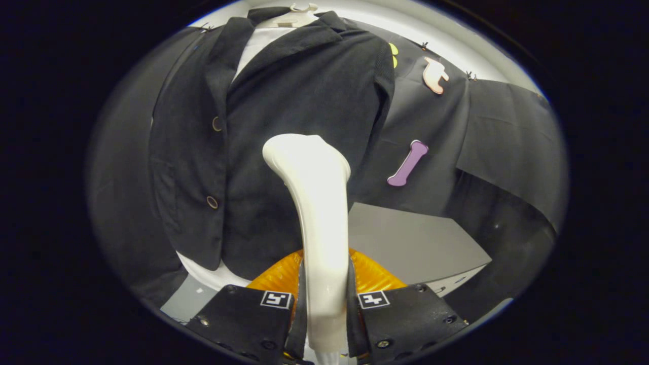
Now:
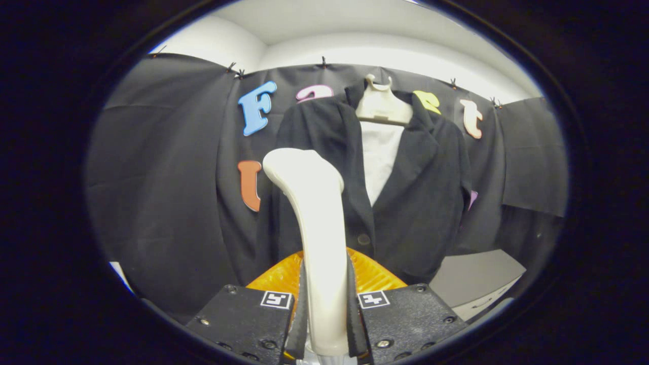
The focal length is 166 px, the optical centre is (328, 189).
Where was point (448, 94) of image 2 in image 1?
[413, 50]
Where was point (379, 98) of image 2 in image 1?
[292, 15]
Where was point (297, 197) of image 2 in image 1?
moved
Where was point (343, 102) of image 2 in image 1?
[253, 20]
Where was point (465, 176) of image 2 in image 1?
[382, 76]
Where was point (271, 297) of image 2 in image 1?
on the gripper
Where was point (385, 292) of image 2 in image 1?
on the gripper
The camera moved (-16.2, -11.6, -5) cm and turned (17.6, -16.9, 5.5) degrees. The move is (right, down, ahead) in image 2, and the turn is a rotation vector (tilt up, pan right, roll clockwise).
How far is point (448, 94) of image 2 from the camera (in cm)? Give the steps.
Same point in image 1: (413, 50)
Lens distortion: too large to triangulate
Depth by eye: about 59.6 cm
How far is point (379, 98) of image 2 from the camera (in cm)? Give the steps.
Same point in image 1: (292, 15)
Lens distortion: too large to triangulate
Depth by eye: about 29.2 cm
